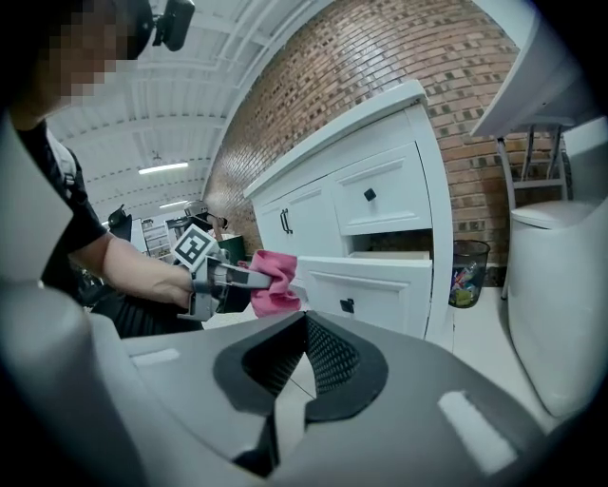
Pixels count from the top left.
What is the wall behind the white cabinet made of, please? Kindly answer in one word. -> Brick
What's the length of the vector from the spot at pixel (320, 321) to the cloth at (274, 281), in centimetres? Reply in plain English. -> About 16.6 centimeters, straight-line.
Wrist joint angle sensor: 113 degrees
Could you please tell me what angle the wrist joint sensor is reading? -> The wrist joint angle sensor is reading 113 degrees.
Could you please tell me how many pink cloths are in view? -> There is one pink cloth in view.
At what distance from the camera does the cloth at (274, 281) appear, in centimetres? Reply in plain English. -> It's roughly 24.0 centimeters from the lens.
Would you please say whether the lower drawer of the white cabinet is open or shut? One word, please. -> Open
